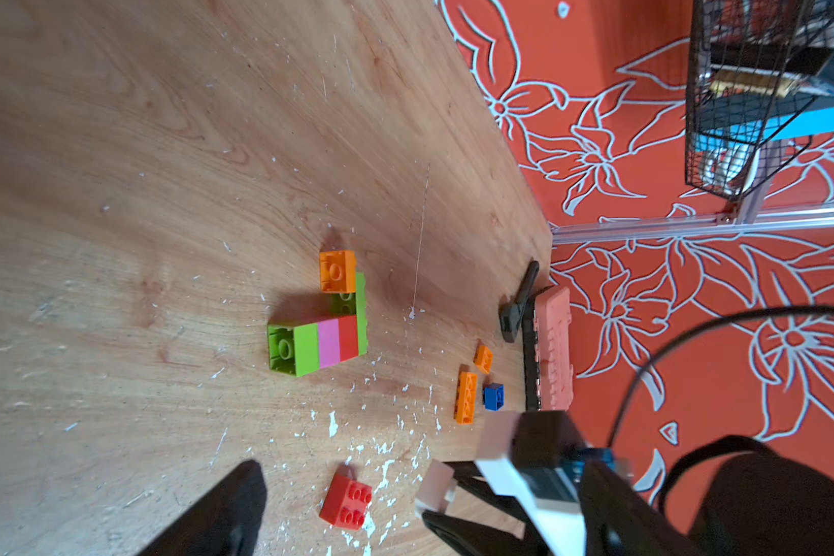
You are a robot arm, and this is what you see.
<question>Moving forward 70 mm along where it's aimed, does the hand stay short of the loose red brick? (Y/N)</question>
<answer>Y</answer>
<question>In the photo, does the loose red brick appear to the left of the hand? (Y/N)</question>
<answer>Y</answer>
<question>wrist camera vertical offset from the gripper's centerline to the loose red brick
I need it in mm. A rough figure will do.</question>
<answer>down by 189</answer>
